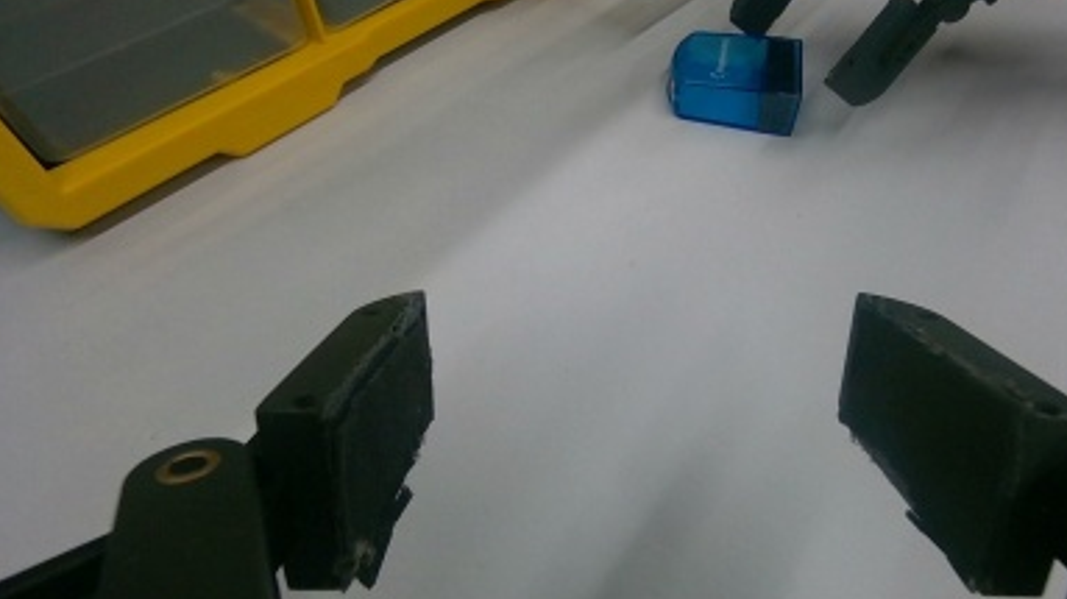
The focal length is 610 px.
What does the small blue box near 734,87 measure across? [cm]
I'd say 5.6 cm.
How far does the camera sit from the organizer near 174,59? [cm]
Looks like 24.1 cm.
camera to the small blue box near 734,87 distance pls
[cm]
I'd estimate 26.7 cm.
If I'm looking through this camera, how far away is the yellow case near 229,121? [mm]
About 253 mm.
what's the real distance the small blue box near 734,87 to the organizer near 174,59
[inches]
I get 9.2 in.
